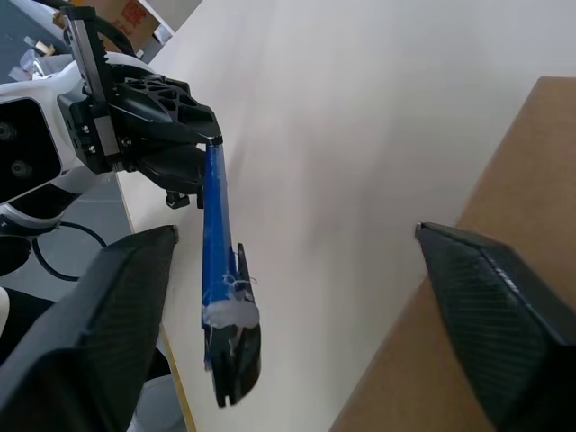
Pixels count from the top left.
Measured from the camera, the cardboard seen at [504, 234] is 10 centimetres away.
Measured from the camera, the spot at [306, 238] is 22 centimetres away.
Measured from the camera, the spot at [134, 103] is 16 centimetres away.
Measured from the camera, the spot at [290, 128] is 29 centimetres away.
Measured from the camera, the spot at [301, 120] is 28 centimetres away.
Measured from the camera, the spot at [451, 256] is 8 centimetres away.
